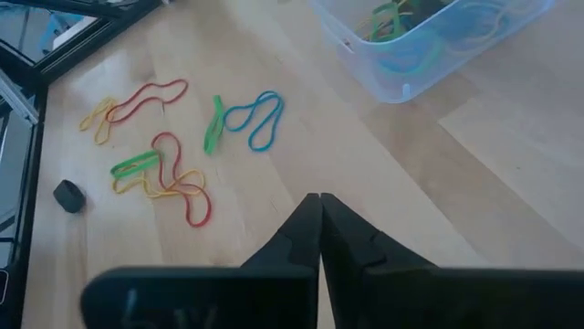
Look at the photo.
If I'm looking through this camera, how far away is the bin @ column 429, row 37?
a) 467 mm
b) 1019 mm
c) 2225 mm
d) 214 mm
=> d)
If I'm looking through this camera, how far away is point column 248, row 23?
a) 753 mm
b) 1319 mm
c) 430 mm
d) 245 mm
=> c)
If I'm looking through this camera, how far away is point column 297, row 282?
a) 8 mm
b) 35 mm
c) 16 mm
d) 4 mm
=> b)
